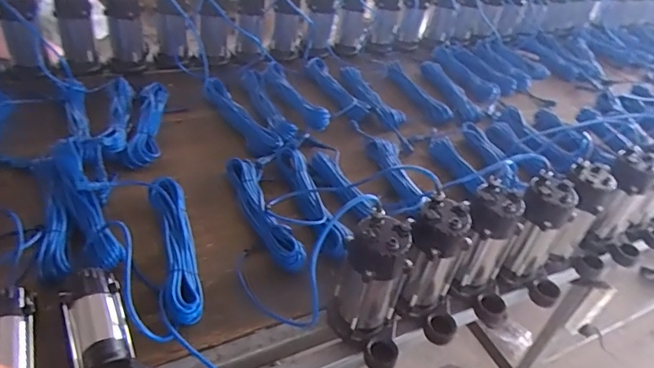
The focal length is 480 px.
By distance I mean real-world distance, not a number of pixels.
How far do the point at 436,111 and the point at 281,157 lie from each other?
540 mm

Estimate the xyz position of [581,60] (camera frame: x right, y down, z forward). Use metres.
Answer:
(1.017, -0.493, 1.917)

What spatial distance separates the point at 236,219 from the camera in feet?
3.267

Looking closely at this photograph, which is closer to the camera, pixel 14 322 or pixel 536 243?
pixel 14 322

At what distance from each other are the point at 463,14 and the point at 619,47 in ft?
2.755

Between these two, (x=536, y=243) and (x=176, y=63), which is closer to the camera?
(x=536, y=243)

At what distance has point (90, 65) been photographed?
1.299 m

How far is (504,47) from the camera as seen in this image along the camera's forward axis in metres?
1.986

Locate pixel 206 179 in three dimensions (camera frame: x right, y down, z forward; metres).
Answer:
(-0.291, -0.011, 1.154)

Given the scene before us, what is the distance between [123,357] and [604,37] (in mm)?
2317

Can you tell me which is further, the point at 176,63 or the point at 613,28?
the point at 613,28

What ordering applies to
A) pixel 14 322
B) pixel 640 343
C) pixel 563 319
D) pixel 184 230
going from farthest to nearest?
pixel 640 343
pixel 563 319
pixel 184 230
pixel 14 322

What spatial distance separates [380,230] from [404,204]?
0.248m

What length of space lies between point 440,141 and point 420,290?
60.8 cm

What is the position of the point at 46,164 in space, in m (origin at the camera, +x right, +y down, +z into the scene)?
(-0.573, -0.041, 0.983)

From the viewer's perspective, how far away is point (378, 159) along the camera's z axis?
1295 mm

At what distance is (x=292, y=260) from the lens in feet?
3.081

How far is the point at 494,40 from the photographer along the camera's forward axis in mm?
1965

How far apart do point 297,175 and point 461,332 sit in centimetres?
122.8

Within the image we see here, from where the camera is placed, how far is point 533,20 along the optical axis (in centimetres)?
192.0

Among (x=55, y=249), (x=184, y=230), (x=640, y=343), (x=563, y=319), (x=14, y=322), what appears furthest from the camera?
(x=640, y=343)

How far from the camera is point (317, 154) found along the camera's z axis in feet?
3.808

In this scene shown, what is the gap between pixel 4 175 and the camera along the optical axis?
3.344 ft
